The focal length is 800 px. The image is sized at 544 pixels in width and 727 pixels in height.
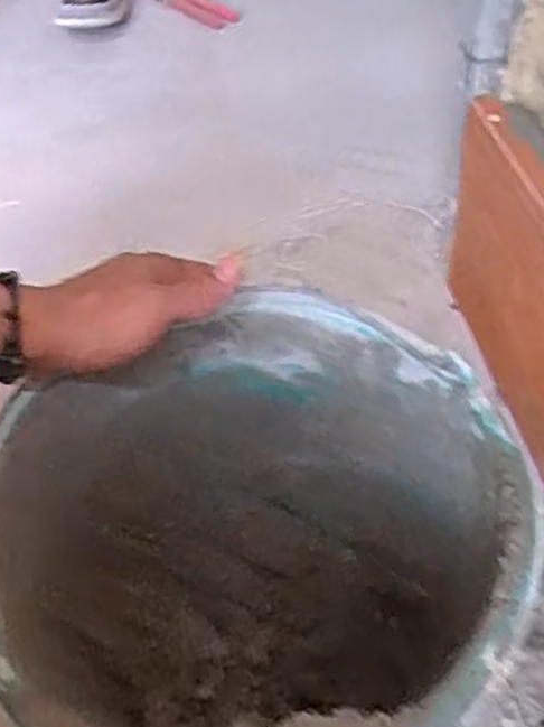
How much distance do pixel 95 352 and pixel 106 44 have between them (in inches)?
31.51

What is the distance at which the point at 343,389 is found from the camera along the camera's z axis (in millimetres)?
483

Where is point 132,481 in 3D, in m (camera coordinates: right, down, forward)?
(-0.088, 0.074, 0.503)

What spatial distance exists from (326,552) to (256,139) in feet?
1.784

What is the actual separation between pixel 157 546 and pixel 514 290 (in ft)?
0.969

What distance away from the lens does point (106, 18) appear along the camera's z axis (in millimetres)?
1087

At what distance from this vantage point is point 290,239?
30.63 inches

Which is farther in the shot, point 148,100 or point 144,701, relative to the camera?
point 148,100

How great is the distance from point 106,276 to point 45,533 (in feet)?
0.483

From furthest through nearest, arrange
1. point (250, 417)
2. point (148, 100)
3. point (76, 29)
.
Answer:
point (76, 29) → point (148, 100) → point (250, 417)

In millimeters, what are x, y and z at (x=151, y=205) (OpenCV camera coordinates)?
(-135, -177, 896)

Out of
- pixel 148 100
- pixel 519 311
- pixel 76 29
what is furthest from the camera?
pixel 76 29

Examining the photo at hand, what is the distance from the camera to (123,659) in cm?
43.6

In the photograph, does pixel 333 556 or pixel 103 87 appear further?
pixel 103 87

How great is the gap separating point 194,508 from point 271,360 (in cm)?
11.0

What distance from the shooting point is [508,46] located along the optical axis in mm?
576

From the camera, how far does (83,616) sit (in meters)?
0.448

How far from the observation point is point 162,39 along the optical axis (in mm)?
1059

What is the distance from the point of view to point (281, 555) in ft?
1.708

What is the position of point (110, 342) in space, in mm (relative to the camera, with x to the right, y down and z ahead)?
(-83, -11, 409)

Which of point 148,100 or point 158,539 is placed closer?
point 158,539

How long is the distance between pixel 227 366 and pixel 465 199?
0.269 metres

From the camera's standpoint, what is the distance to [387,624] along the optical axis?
51.0cm
